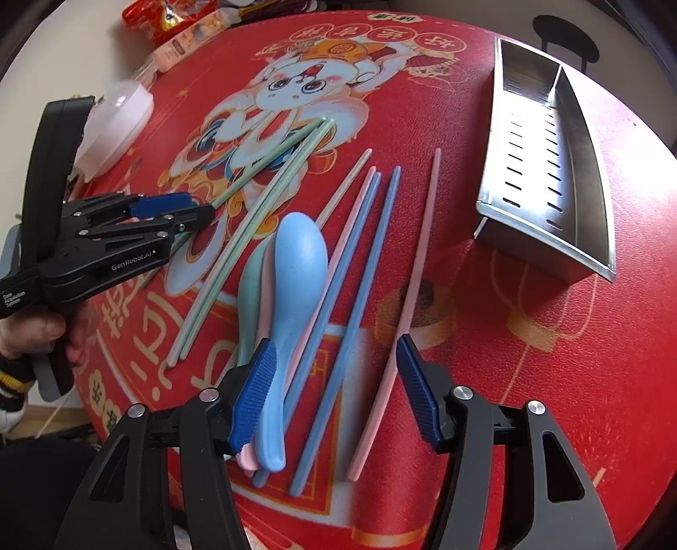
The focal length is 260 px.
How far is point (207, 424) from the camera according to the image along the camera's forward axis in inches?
2.40

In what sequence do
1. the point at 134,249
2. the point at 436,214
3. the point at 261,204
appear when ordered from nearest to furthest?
the point at 134,249
the point at 436,214
the point at 261,204

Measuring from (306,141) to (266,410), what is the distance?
0.650 feet

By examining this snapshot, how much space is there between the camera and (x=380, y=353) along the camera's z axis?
0.140m

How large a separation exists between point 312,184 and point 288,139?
60 mm

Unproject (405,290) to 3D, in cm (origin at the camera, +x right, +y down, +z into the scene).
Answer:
(4.1, 0.6, 14.6)

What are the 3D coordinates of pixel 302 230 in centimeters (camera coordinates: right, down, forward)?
(-1.7, -2.7, 13.5)

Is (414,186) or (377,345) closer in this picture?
(377,345)

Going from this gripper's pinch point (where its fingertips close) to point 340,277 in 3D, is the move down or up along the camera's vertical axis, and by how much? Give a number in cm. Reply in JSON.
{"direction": "up", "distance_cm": 3.9}

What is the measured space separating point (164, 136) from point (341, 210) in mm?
316

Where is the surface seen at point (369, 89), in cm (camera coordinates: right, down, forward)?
(3.5, -18.9, 20.4)

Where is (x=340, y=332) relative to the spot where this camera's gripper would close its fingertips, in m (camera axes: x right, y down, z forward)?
(0.003, -0.007, 0.019)

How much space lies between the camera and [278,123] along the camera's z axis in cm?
21.5

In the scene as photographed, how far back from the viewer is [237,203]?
19.5 centimetres

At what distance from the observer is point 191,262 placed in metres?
0.190

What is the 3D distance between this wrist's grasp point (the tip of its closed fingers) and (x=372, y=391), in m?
0.032

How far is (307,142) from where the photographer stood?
193 mm

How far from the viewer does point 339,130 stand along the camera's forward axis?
0.193 meters

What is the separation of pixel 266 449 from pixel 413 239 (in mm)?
148

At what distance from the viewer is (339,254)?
15.8cm

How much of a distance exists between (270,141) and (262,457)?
0.241 metres

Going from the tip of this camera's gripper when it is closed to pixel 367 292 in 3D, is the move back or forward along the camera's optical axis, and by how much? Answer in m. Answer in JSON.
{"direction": "forward", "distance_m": 0.019}

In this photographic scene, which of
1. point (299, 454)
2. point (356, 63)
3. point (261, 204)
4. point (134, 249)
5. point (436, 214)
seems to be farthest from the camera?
point (356, 63)

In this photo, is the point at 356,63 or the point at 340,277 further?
the point at 356,63

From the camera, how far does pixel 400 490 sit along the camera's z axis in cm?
11.2

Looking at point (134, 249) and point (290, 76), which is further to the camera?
point (290, 76)

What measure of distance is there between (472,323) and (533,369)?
0.052 metres
